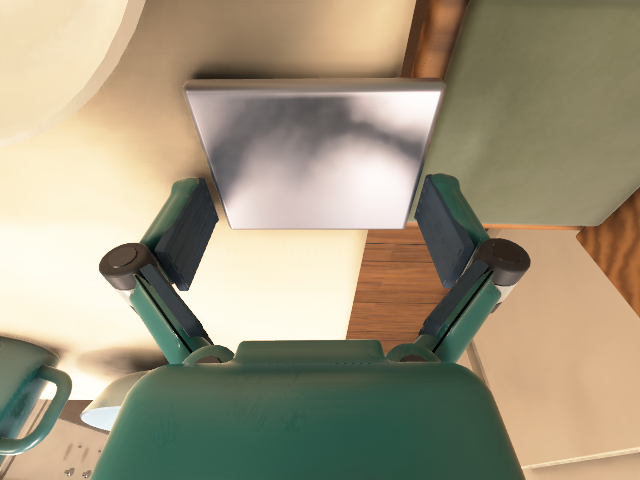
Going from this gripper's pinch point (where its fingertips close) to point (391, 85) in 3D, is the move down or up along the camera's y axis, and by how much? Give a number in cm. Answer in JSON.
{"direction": "up", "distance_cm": 3.1}

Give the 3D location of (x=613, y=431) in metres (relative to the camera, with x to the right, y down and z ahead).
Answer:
(0.675, 0.441, 0.662)

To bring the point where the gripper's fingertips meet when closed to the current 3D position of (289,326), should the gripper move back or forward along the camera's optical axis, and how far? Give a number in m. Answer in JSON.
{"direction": "forward", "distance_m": 0.108}

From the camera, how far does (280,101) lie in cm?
9.8

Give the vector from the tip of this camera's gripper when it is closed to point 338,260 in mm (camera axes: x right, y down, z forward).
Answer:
(13, 33, 41)

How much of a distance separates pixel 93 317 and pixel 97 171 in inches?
6.45

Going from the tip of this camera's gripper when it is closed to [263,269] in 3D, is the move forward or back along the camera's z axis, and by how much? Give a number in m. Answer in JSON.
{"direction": "forward", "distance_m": 0.049}

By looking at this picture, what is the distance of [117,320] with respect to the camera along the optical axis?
9.37 inches

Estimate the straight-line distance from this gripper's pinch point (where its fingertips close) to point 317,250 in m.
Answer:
0.043

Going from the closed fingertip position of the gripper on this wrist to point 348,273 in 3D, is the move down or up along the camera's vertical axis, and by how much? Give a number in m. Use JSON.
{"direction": "down", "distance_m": 0.042}

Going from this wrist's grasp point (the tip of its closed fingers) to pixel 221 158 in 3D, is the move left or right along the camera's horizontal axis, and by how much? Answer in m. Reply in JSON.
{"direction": "left", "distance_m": 0.037}

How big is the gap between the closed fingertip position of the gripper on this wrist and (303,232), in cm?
2.9

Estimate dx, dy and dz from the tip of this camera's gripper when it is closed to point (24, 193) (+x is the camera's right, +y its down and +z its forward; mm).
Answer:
(-141, -2, 5)

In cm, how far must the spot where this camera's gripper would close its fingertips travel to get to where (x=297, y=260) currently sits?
5.4

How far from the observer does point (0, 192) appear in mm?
139

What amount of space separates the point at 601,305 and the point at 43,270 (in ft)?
3.313

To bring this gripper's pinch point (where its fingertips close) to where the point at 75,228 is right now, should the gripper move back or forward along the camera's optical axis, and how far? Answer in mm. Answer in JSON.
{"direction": "forward", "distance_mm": 22}

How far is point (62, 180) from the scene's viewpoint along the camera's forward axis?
13.4 cm

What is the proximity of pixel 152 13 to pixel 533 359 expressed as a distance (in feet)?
3.883

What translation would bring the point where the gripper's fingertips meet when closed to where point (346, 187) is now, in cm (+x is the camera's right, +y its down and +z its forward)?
(1.4, -0.3, -1.0)
